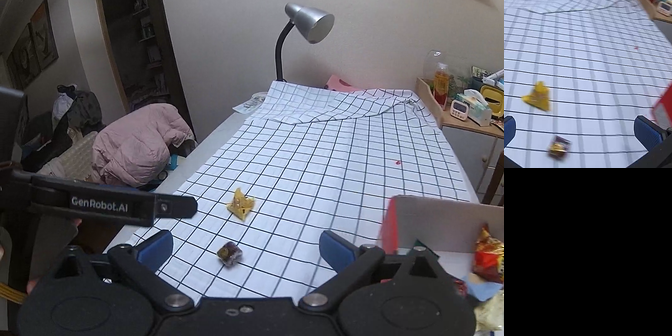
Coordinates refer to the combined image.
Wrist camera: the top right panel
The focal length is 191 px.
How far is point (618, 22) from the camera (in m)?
0.758
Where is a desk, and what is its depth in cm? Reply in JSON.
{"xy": [577, 45], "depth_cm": 56.5}
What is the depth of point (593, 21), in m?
0.710
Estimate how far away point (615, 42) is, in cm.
63.1
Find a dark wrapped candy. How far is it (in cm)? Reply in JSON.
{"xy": [558, 147], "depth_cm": 29.5}
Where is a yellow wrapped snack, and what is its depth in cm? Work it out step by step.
Location: (537, 97)
Edge pixels: (531, 90), (550, 108)
Size in the image = √((550 - 531)² + (108 - 90)²) = 26 px
Actual size ≈ 5.2 cm
Depth = focal length × actual size / size in the image = 191 × 5.2 / 26 = 38.2 cm
